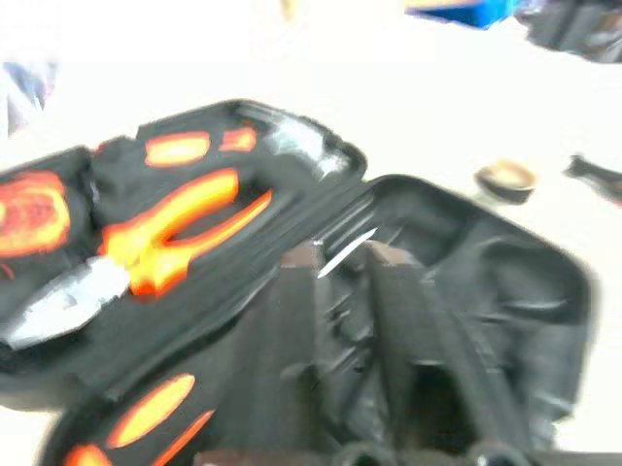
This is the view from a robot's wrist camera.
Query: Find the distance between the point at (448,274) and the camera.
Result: 20.8 cm
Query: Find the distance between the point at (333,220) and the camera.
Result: 22.6 cm
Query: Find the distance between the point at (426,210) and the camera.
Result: 24.9 cm
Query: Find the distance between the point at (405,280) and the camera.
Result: 7.4 cm
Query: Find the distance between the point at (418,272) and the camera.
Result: 7.7 cm
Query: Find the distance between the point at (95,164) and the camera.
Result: 23.8 cm
